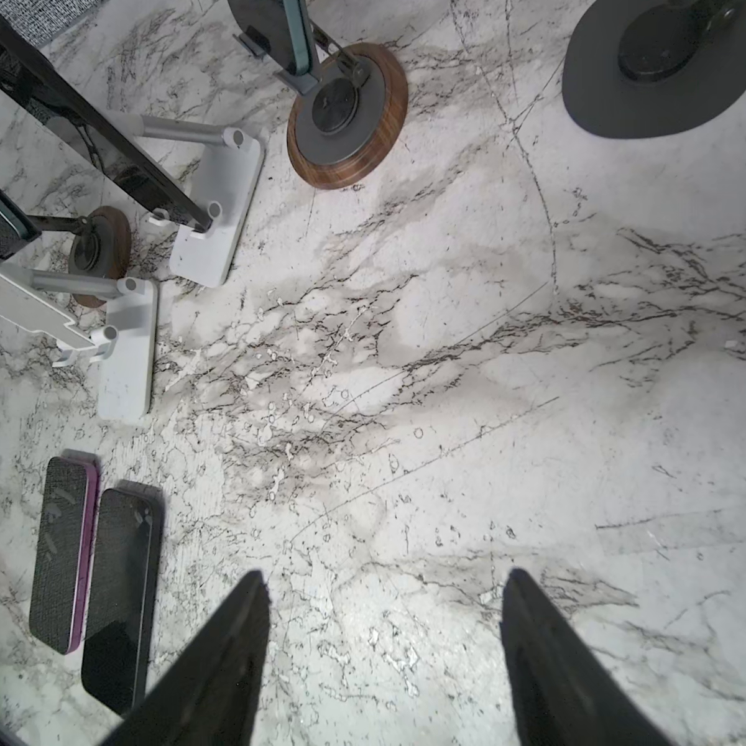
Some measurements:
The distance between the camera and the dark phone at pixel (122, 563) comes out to 0.320 m.
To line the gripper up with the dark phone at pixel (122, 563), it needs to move 0.194 m to the left.
